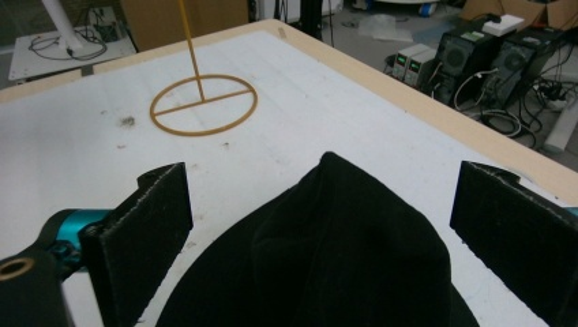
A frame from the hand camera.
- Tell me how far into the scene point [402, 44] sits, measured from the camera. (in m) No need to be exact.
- approx. 2.17 metres
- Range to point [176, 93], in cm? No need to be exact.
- approx. 47 centimetres
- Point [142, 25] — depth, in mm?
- approx. 1771 millimetres
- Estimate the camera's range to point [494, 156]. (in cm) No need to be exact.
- approx. 37 centimetres
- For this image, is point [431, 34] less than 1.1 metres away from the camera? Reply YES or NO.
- NO
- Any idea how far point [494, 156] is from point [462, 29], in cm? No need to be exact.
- approx. 133 centimetres
